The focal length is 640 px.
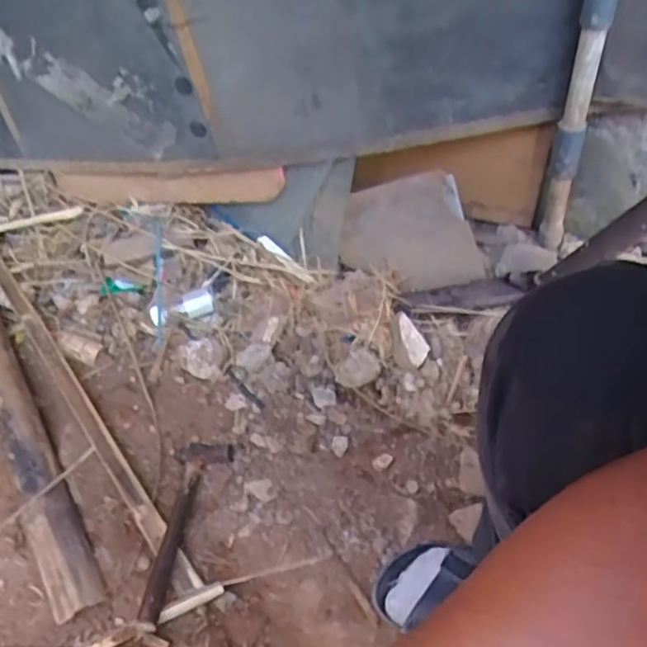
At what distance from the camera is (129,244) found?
1.026m

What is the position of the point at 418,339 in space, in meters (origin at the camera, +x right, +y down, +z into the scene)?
(0.129, 0.022, 0.869)

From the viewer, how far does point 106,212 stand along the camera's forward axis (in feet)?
3.525

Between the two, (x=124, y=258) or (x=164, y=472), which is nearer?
(x=164, y=472)

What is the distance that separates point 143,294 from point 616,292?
2.495 feet

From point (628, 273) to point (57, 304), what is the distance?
857 millimetres

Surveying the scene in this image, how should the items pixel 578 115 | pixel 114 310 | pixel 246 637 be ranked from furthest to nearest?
1. pixel 114 310
2. pixel 578 115
3. pixel 246 637

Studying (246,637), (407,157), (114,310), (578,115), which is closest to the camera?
(246,637)

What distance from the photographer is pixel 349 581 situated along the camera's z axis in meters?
0.724

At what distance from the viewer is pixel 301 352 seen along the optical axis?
91.7 centimetres

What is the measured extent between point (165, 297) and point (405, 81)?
0.469 m

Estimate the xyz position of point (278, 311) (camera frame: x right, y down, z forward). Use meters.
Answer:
(-0.067, -0.018, 0.954)

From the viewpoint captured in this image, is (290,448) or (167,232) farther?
(167,232)

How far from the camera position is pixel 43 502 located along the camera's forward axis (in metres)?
0.772

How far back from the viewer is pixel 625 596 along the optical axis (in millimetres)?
256

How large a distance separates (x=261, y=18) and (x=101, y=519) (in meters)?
0.658

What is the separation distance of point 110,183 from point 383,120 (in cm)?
51.5

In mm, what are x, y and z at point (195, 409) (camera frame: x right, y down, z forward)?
(-177, 119, 884)

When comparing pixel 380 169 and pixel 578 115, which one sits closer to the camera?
pixel 578 115

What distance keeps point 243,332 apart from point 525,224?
0.460 metres

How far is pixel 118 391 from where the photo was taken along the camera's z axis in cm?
91.1

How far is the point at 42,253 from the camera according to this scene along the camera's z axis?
1054mm

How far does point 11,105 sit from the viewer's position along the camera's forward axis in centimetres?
109.0
